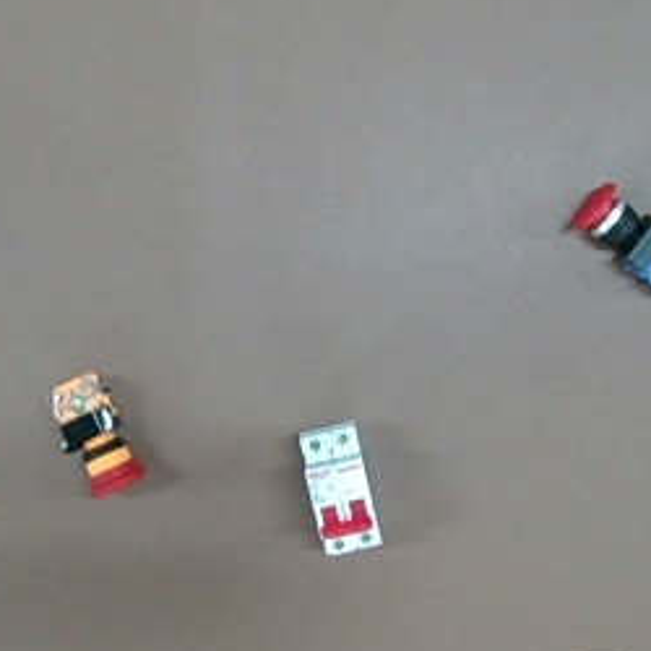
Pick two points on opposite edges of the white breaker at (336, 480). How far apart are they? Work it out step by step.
Actual span ~ 7.7 cm
Edge pixels: (324, 429), (353, 550)
Span in the image = sqrt((353 - 324)**2 + (550 - 429)**2) = 124 px
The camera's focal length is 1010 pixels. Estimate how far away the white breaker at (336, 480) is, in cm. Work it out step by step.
Distance = focal length * actual span / span in the image = 1010 * 7.7 / 124 = 62.7 cm
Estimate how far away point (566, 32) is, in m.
0.67
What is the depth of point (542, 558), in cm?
67.7
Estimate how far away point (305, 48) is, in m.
0.67
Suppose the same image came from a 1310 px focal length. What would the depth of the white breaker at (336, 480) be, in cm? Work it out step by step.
Distance = focal length * actual span / span in the image = 1310 * 7.7 / 124 = 81.3 cm
